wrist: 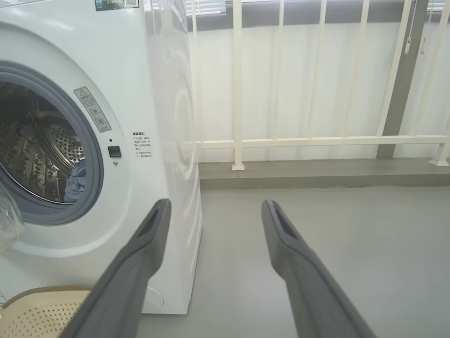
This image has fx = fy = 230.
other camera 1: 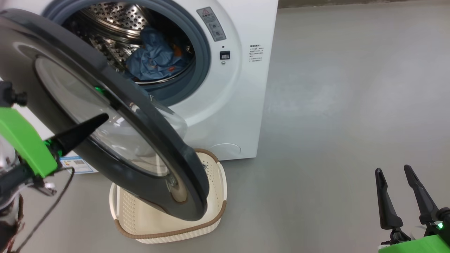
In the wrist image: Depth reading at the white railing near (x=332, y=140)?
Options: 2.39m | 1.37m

1.37m

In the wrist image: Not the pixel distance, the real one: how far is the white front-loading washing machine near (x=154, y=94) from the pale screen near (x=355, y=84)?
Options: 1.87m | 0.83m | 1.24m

1.24m

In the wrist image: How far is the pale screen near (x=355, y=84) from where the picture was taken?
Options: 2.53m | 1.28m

1.28m

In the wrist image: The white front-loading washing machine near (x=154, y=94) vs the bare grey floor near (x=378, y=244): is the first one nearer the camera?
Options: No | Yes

Yes

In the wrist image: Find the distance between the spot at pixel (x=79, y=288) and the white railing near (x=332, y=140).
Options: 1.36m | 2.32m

1.36m

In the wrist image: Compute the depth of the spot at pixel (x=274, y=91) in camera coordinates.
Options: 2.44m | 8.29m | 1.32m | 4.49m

1.32m

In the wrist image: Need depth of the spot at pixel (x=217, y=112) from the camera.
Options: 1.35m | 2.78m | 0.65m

1.35m

